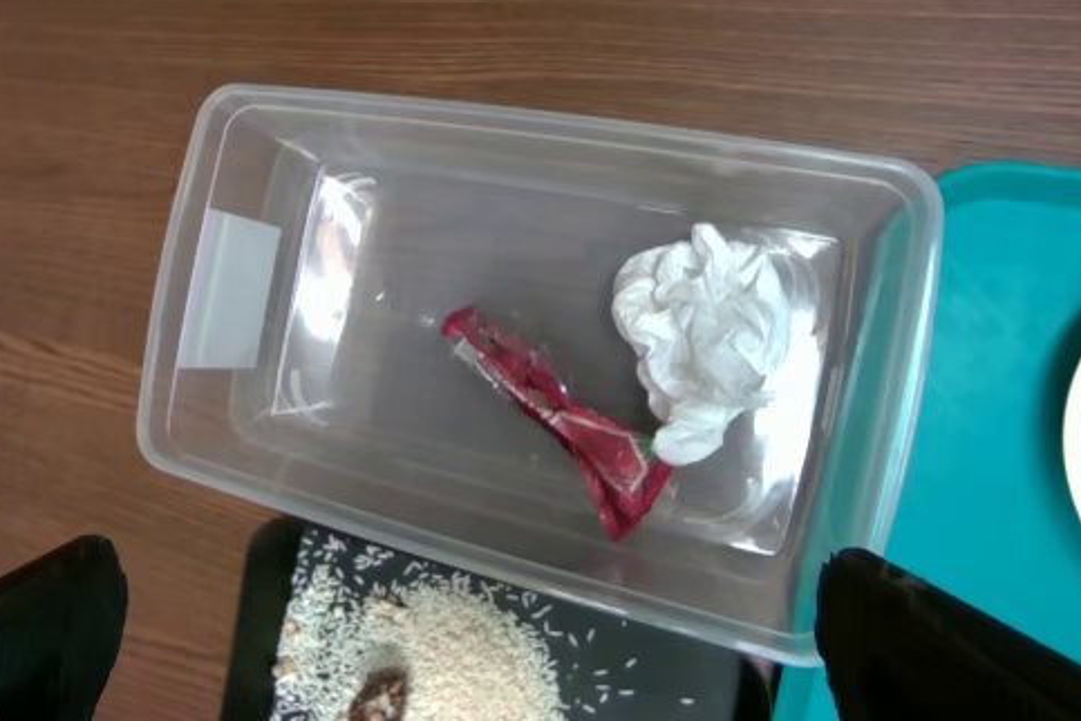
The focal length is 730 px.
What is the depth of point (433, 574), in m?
0.405
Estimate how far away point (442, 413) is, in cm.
40.8
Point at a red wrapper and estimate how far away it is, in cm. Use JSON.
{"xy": [623, 473], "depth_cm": 35.2}
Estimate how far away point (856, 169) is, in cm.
25.9
